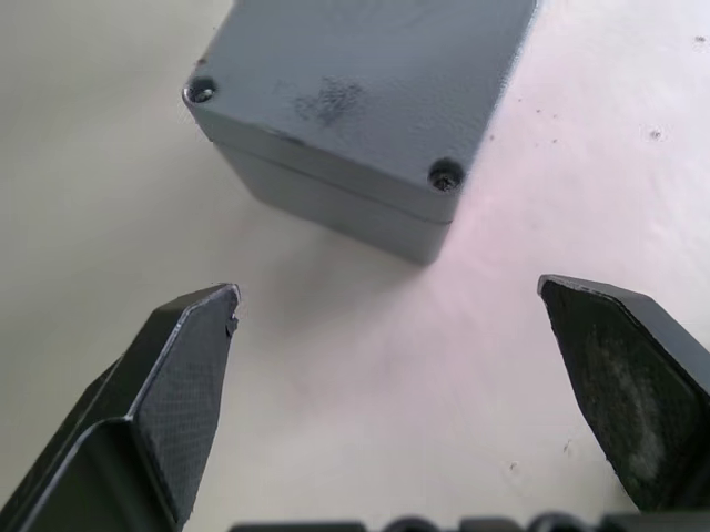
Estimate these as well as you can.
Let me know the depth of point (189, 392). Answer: About 73mm.
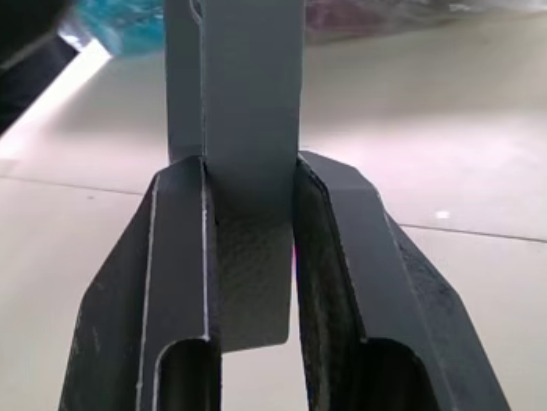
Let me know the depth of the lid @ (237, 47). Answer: About 88mm.
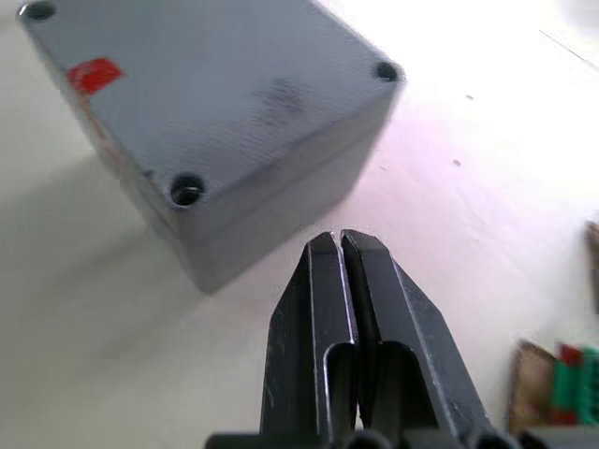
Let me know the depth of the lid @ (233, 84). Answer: About 87mm.
